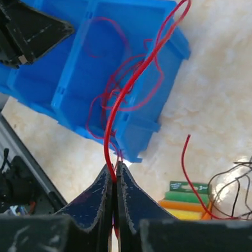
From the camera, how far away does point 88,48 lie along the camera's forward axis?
0.437m

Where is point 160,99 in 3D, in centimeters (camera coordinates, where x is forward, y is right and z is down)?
(43.0, 5.9, -4.6)

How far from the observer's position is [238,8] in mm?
410

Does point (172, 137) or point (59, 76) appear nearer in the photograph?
point (172, 137)

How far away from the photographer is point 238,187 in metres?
0.370

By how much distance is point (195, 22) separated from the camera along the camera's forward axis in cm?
44.5

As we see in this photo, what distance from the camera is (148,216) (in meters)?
0.074

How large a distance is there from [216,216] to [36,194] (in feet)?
1.300

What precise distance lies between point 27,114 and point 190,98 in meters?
0.427

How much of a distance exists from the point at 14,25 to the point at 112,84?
26.2 cm

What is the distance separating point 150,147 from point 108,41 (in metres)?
0.211

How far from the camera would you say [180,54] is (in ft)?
1.393

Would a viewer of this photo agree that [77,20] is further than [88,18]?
Yes

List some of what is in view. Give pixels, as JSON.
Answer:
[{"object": "red cable", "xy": [135, 74]}]

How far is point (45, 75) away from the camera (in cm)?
56.4

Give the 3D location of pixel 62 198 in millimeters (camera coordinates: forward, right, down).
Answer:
(548, -140, 160)

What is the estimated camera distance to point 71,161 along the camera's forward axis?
54.8cm

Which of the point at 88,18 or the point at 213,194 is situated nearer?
the point at 213,194
